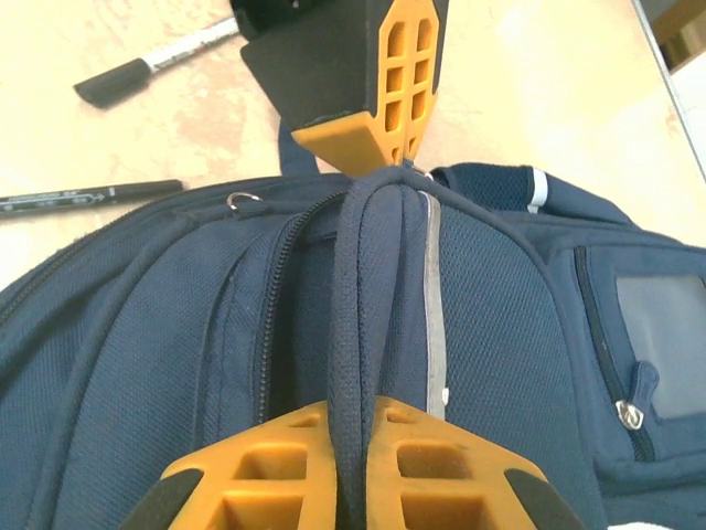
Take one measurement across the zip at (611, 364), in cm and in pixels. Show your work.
Actual span: about 10.8 cm
Opposite edges: (574, 257), (646, 461)
Apparent span = sqrt((646 - 574)^2 + (461 - 257)^2) = 216 px
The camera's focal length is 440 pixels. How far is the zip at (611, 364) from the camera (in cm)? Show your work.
Distance from the camera = focal length * actual span / apparent span = 440 * 10.8 / 216 = 22.0 cm
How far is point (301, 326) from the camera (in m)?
0.125
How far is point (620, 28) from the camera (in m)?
0.518
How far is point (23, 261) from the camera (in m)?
0.206
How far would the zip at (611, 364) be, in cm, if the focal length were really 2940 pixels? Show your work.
Distance from the camera = focal length * actual span / apparent span = 2940 * 10.8 / 216 = 147.0 cm
